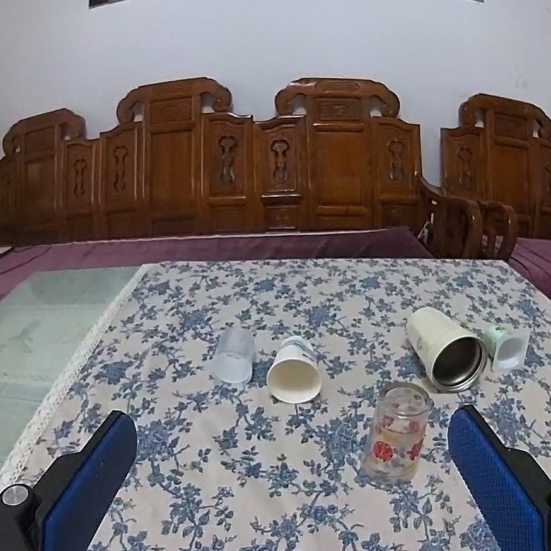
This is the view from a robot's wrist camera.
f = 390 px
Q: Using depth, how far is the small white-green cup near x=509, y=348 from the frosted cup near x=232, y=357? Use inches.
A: 16.7
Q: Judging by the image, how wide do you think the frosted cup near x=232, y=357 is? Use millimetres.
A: 58
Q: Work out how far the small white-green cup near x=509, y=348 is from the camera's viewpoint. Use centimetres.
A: 54.1
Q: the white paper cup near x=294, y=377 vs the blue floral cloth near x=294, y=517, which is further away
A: white paper cup
